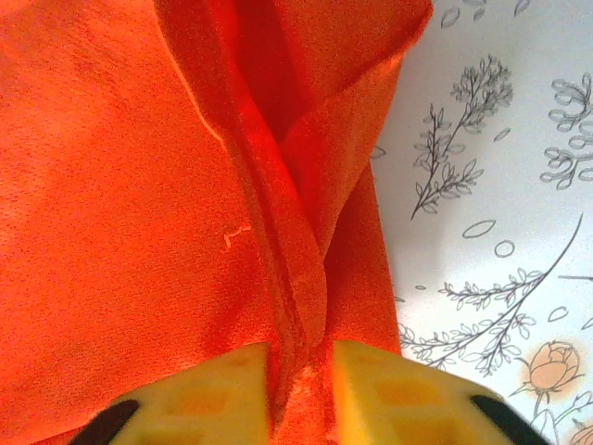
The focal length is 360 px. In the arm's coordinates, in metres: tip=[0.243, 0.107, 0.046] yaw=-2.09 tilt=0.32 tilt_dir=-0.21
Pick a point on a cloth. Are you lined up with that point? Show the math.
Cloth: at (188, 204)
Spot straight below the gripper: (304, 354)
Error right in the image ≈ -0.039 m
Error up in the image ≈ 0.039 m
Image right, in the arm's axes = (cos(yaw), sin(yaw)) = (cos(-2.09), sin(-2.09)) = (-0.496, -0.868)
Image up, in the arm's axes = (-sin(yaw), cos(yaw)) = (0.868, -0.496)
Move = error right × image right + error up × image up = -0.039 × (-0.496, -0.868) + 0.039 × (0.868, -0.496) = (0.053, 0.015) m
Target = tip + move = (0.243, 0.107) + (0.053, 0.015) = (0.296, 0.122) m
Distance to move = √(0.053² + 0.015²) = 0.055 m
Lined up (within 0.02 m)? 0.055 ≥ 0.02, so no
